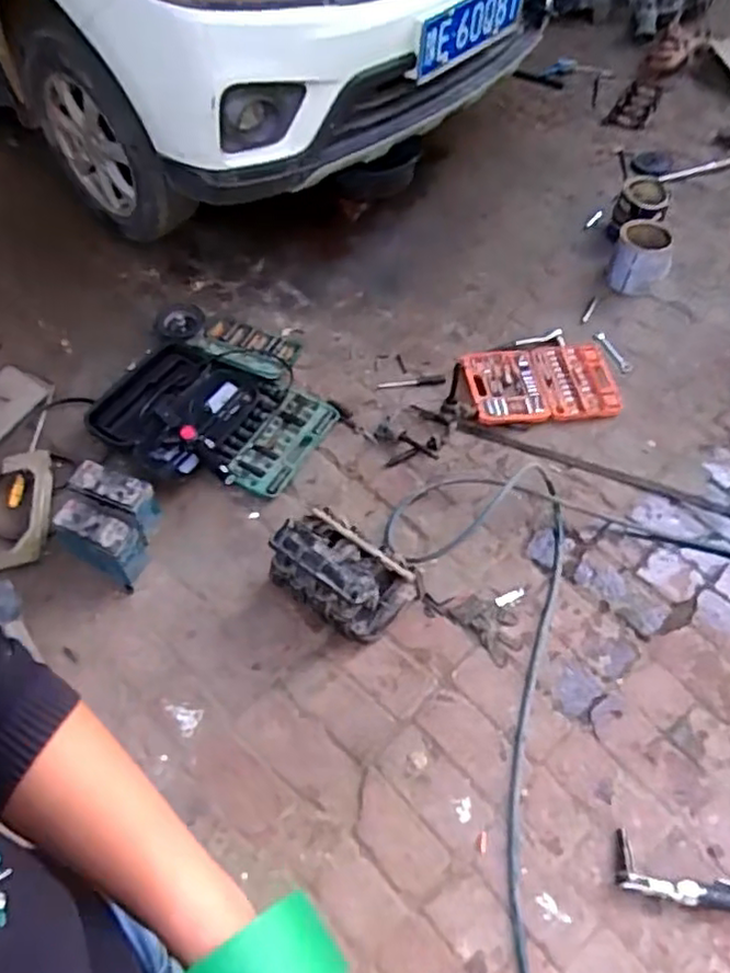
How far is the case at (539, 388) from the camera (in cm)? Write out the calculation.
Endpoints: (464, 389), (615, 379)
True size ≈ 40.0 cm
Apparent size = √((615 - 464)² + (389 - 379)²) = 151 px
Focal length ≈ 700 px
Distance from the camera = focal length · true size / apparent size = 700 · 40.0 / 151 = 185.4 cm
